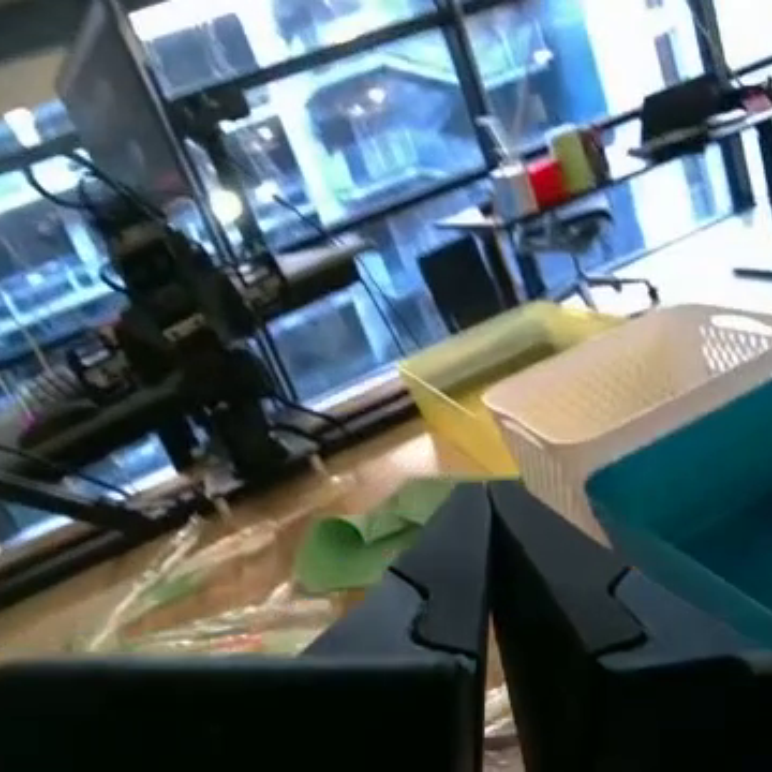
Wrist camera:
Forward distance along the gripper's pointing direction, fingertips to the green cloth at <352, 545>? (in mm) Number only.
366
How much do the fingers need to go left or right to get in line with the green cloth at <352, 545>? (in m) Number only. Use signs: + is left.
0.071
